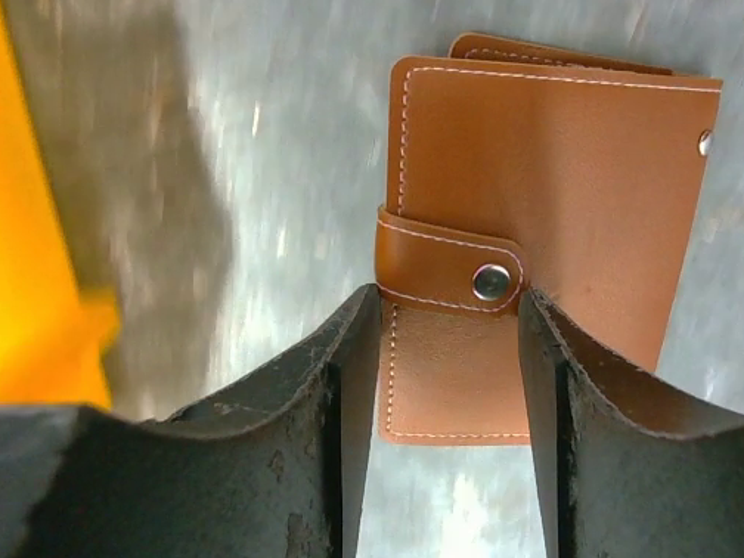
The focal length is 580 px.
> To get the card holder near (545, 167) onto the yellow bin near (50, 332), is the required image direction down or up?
down
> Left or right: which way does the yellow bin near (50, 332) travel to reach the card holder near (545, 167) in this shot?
right
